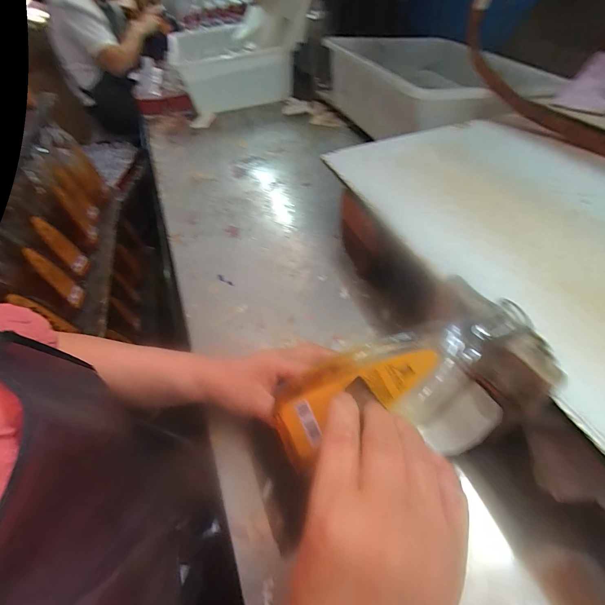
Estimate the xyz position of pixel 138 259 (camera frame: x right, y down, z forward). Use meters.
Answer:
(-0.507, -0.132, 0.987)

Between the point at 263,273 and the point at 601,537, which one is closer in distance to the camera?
the point at 601,537

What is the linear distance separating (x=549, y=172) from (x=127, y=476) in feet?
2.068

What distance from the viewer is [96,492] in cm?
22.4

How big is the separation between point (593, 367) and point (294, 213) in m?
0.534

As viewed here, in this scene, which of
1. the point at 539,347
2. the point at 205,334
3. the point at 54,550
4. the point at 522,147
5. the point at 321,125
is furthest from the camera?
the point at 321,125

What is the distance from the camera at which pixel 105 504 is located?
8.81 inches

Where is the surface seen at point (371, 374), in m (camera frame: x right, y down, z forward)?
(0.056, 0.058, 0.259)

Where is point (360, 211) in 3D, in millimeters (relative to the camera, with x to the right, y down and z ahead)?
(87, -136, 478)

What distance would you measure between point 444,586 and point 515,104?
0.747 meters

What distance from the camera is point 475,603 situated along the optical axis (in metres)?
0.272

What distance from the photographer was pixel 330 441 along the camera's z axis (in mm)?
181

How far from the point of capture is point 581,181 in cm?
44.5

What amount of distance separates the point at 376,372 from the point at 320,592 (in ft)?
0.476

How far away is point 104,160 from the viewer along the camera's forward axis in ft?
4.344

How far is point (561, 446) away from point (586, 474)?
0.090 ft

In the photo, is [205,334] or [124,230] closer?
[205,334]

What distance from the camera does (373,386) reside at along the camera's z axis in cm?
25.4

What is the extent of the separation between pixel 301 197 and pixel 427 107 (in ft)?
0.994

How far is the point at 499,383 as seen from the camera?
0.912 feet

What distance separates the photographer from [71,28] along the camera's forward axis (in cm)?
113.2

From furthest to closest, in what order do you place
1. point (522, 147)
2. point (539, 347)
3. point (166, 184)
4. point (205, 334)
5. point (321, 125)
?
point (321, 125) → point (166, 184) → point (522, 147) → point (205, 334) → point (539, 347)

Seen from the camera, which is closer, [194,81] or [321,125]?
[321,125]
